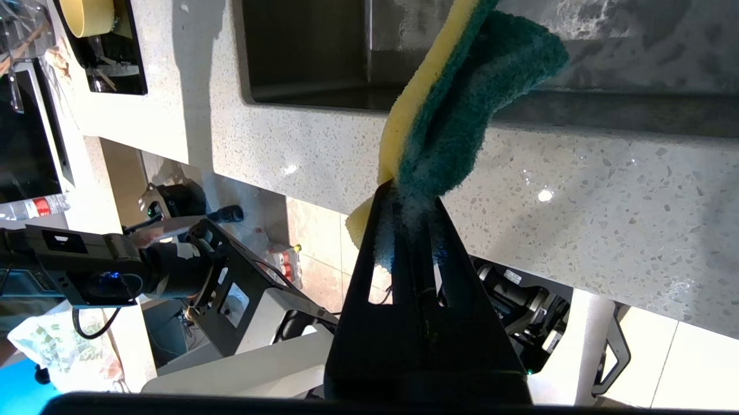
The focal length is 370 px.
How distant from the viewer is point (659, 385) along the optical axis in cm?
96.0

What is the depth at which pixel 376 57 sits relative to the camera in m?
0.539

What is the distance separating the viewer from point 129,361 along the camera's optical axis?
1357 millimetres

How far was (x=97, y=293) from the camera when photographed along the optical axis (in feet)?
1.507

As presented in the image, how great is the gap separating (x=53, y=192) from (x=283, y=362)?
121.7 centimetres

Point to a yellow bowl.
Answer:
[87, 14]

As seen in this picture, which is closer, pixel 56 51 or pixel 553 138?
pixel 553 138

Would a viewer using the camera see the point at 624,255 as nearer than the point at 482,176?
Yes

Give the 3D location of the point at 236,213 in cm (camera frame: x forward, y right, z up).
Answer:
(222.5, -81.4, -4.1)

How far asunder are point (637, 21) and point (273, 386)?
484 mm

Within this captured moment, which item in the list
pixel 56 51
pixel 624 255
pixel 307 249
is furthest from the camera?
pixel 307 249

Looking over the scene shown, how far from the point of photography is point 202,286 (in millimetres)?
589

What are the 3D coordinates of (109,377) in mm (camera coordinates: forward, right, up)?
(1420, -1017, -666)

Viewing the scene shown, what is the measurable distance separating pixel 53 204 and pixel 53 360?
1.849ft

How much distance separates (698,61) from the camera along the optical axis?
1.039ft

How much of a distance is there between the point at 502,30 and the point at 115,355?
177.1 centimetres

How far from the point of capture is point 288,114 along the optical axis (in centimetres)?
38.7

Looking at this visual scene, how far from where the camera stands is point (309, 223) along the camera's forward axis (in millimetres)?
1837
